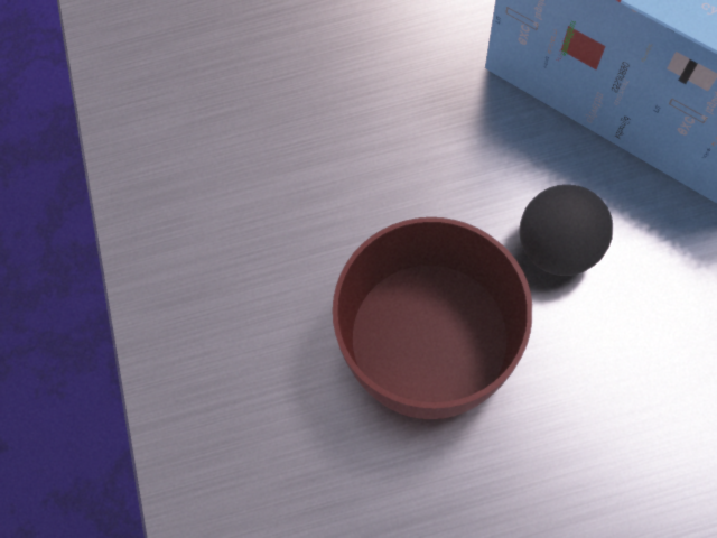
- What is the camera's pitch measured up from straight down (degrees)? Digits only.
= 21
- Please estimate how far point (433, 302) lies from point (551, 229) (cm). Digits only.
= 6.7
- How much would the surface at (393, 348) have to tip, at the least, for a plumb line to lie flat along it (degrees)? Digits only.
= 90
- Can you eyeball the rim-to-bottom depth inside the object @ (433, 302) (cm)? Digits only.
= 4.6
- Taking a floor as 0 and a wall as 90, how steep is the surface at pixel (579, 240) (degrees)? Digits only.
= 36
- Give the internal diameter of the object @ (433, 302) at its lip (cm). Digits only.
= 8.0
